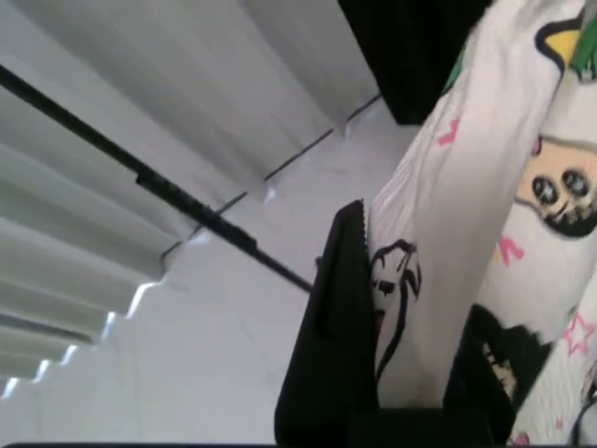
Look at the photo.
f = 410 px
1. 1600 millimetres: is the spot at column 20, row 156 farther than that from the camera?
No.
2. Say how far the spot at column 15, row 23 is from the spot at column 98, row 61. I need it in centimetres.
Roughly 17.3 centimetres.
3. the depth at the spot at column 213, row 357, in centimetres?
Roughly 138.1 centimetres.
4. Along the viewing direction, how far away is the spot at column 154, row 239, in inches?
Roughly 64.5 inches.
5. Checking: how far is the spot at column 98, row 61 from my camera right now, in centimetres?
Roughly 107.2 centimetres.
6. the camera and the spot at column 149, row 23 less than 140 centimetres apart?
Yes.
